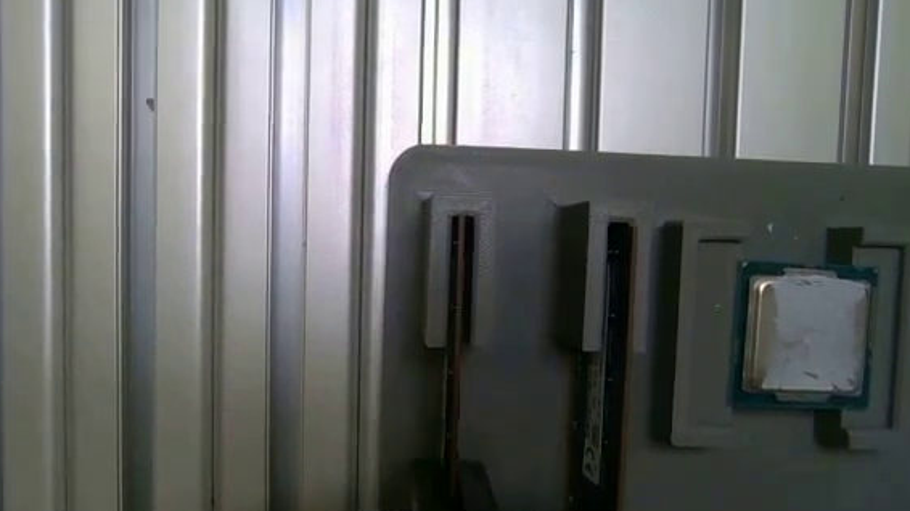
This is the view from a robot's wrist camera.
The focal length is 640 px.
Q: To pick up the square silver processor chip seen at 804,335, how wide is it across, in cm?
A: 3.2 cm
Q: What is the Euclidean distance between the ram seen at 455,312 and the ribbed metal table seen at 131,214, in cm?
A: 8.9 cm
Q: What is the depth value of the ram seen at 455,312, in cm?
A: 15.6 cm
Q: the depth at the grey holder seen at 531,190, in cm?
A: 16.2 cm
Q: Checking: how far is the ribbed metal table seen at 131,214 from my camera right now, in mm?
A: 167 mm
